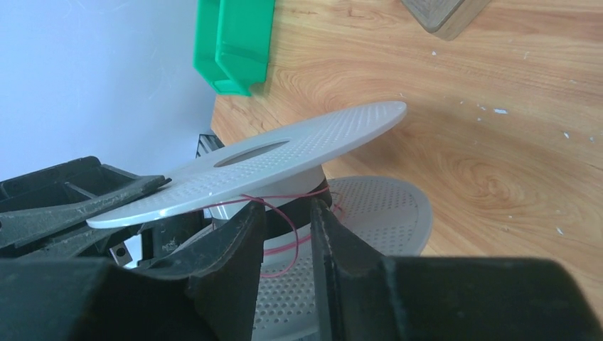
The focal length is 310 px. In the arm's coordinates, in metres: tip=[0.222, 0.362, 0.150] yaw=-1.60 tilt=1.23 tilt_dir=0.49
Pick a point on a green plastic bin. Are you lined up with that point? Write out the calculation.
Green plastic bin: at (233, 20)
Where the gripper would land if lowered straight down: (286, 205)
Offset right in the picture ~ -0.236 m
Offset up in the picture ~ 0.235 m
Picture right, in the arm's axes = (cos(yaw), sin(yaw)) = (cos(-1.60), sin(-1.60)) = (-0.029, -1.000)
Picture up, in the arm's axes = (-sin(yaw), cos(yaw)) = (1.000, -0.029)
Move = offset right * picture right + offset up * picture up = -0.236 * (-0.029, -1.000) + 0.235 * (1.000, -0.029) = (0.242, 0.229) m
New position = tip + move = (0.222, 0.362) + (0.242, 0.229) = (0.464, 0.591) m
Length of the move = sqrt(0.242**2 + 0.229**2) = 0.333 m
Lined up (within 0.02 m)? 0.333 >= 0.02, so no
